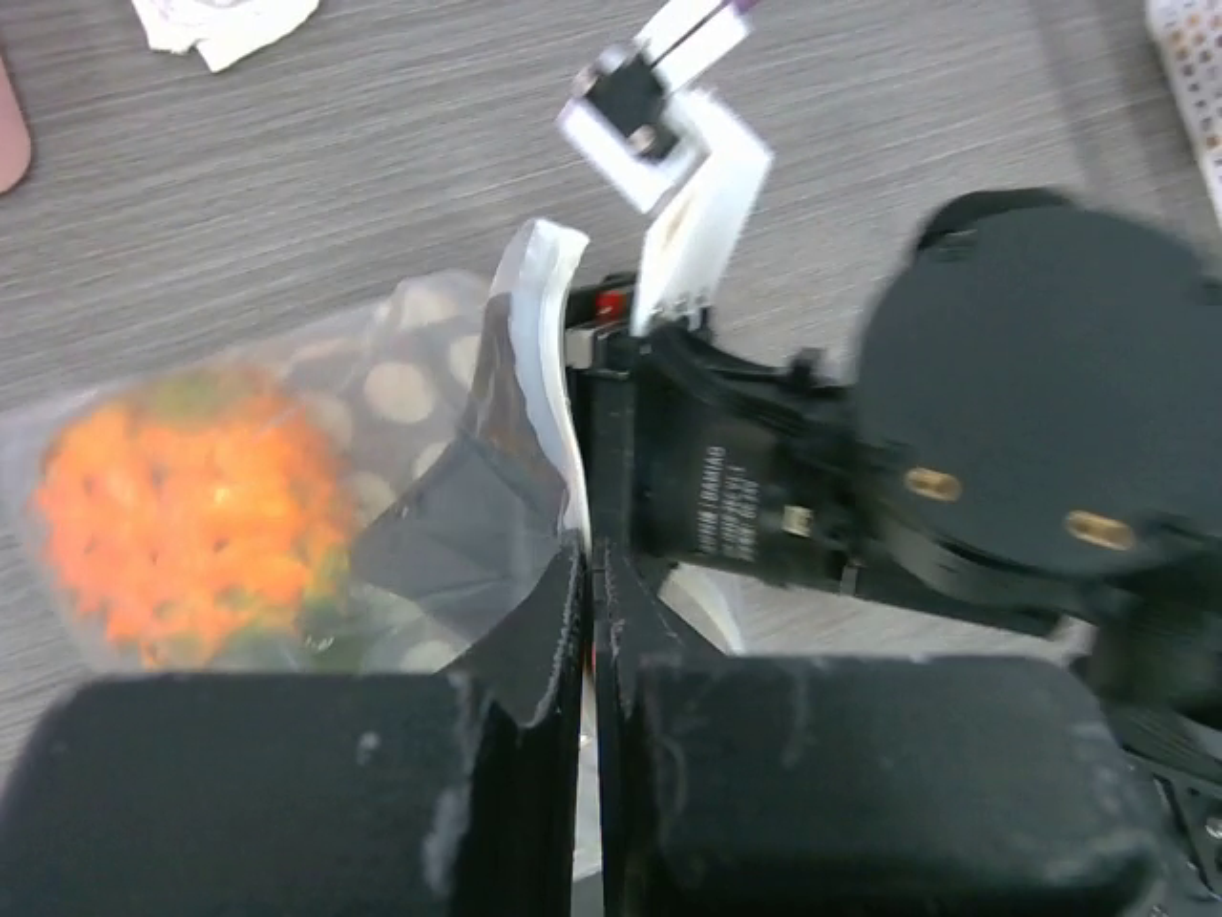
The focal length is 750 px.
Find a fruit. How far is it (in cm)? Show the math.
Position in the image: (193, 505)
Endpoints: (50, 563), (341, 470)
Size in pixels = sqrt((341 - 50)^2 + (563 - 470)^2) = 305 px
Real size ≈ 13.4 cm
Depth = focal length * real size / size in pixels = 750 * 13.4 / 305 = 33.0 cm
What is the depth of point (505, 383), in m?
0.186
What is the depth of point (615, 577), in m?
0.124
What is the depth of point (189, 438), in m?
0.339
